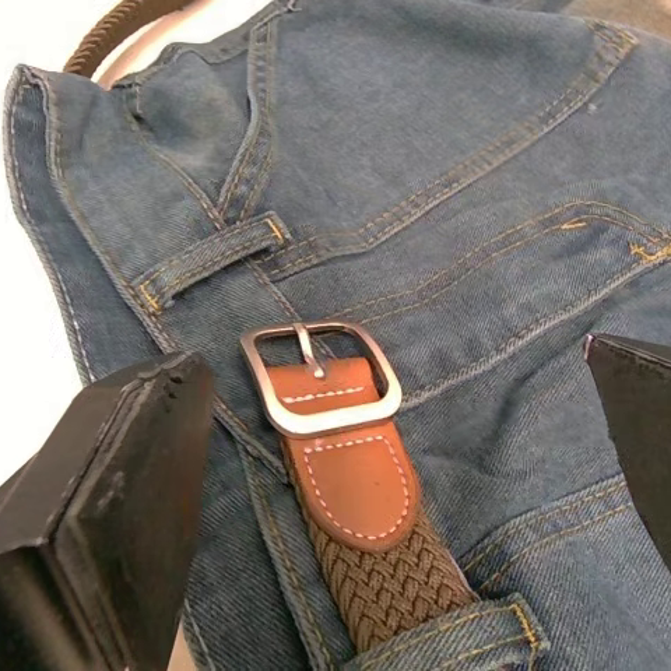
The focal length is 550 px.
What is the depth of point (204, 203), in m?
0.202
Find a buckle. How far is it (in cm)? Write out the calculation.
Pixel: (295, 425)
Edges: (259, 388), (387, 360)
Size in the image = sqrt((387 - 259)^2 + (388 - 360)^2) = 131 px
True size ≈ 4.0 cm
Depth = focal length * true size / size in the image = 550 * 4.0 / 131 = 16.8 cm
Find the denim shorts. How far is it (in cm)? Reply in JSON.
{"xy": [488, 182], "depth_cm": 22.9}
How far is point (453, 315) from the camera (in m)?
0.193
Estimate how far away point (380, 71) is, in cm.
26.4
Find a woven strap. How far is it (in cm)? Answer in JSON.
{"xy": [118, 20], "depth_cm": 25.5}
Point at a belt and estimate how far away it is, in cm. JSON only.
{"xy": [392, 573], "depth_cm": 13.7}
